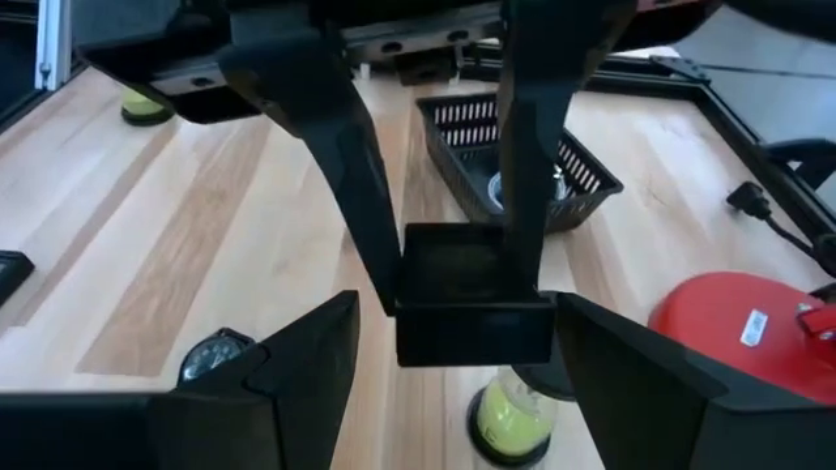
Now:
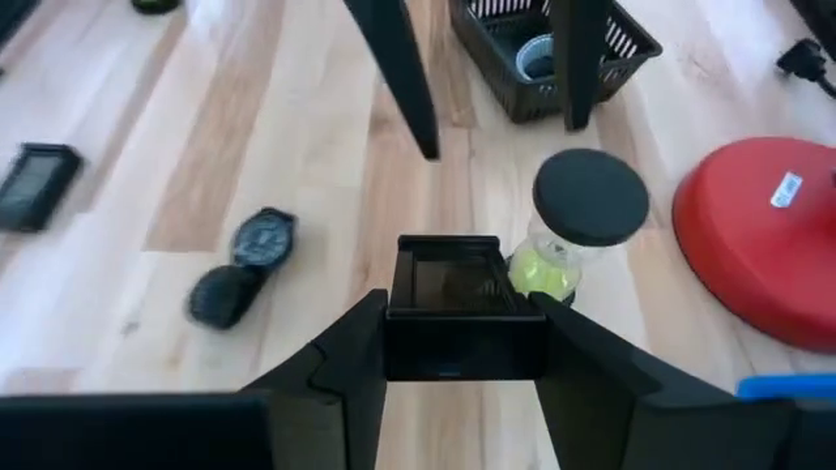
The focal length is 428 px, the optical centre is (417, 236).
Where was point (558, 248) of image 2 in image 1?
[529, 391]
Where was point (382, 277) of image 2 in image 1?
hidden
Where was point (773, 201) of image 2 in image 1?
[743, 339]
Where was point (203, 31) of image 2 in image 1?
[188, 142]
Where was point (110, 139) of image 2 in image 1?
[69, 245]
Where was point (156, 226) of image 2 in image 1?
[98, 344]
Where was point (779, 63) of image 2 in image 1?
[728, 200]
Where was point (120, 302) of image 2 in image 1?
hidden
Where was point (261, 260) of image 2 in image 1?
hidden
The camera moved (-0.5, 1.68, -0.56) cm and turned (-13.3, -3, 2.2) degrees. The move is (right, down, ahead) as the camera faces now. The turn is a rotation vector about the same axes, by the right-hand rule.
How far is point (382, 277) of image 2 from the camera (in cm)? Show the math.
Same point in image 1: hidden, so can't triangulate
Depth ~ 26.1 cm
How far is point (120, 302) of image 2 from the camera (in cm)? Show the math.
Same point in image 1: hidden, so can't triangulate
Depth ~ 24.9 cm
